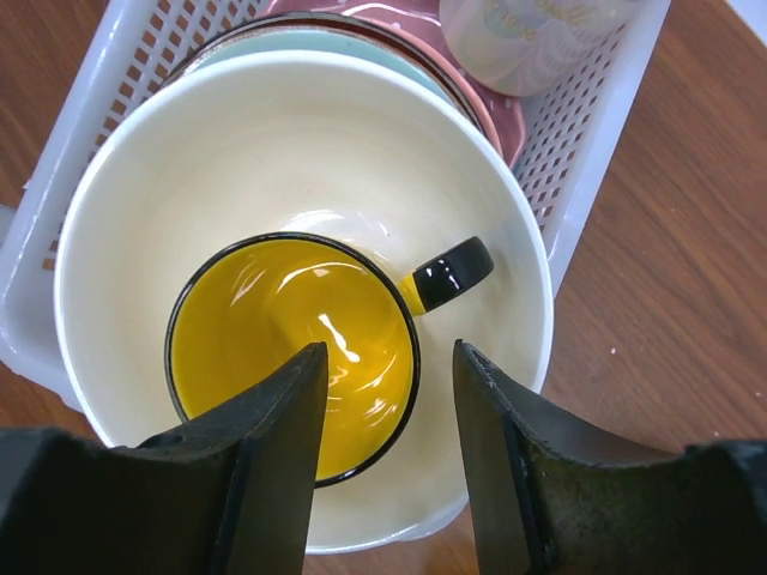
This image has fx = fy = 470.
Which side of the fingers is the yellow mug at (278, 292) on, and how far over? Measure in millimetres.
left 47
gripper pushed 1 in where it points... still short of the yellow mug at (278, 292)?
Yes
